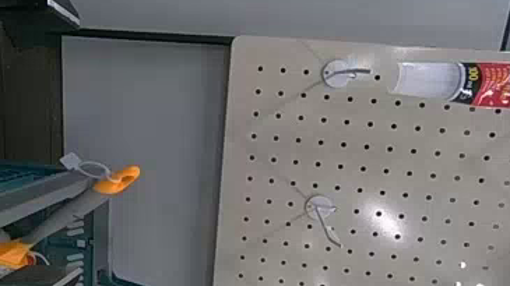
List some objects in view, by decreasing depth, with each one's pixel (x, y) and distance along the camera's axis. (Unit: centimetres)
1. white adhesive hook: [319, 208]; 40.1 cm
2. white adhesive hook: [337, 73]; 37.1 cm

